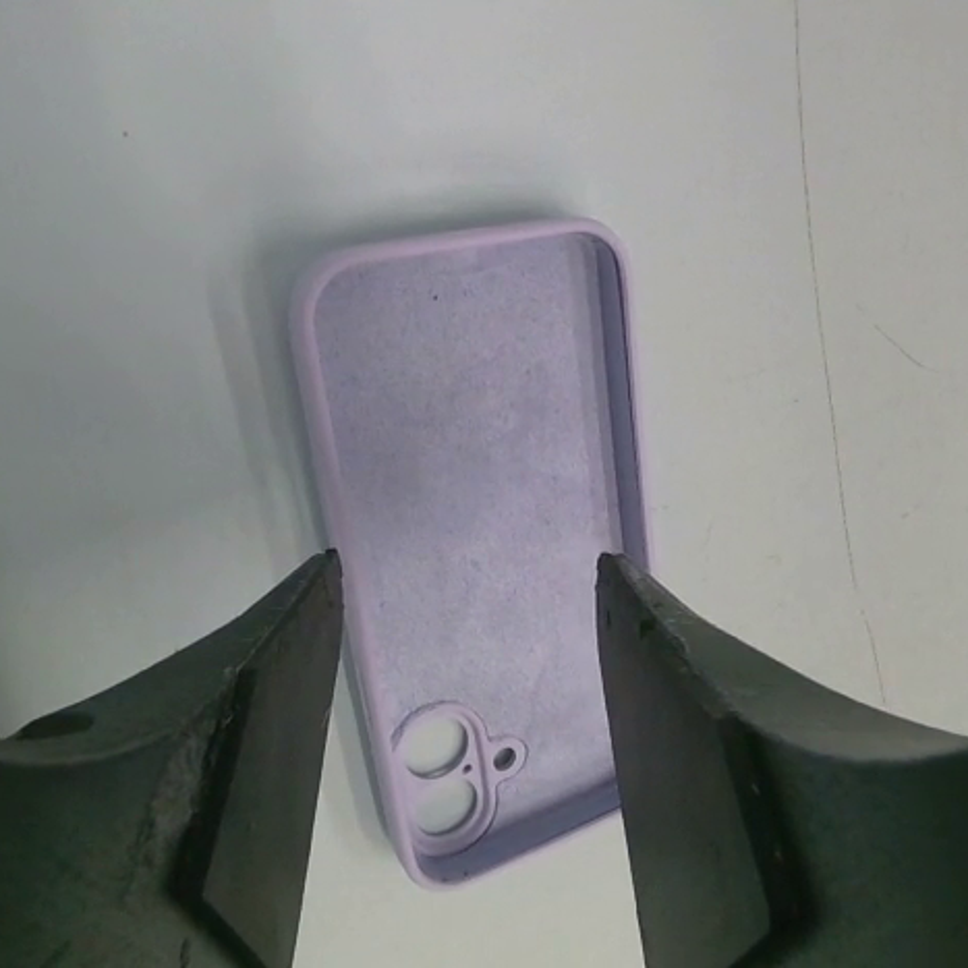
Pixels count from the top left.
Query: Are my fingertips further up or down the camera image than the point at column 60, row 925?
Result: up
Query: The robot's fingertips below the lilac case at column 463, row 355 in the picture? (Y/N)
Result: Y
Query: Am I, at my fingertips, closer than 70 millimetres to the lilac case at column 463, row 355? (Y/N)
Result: Y
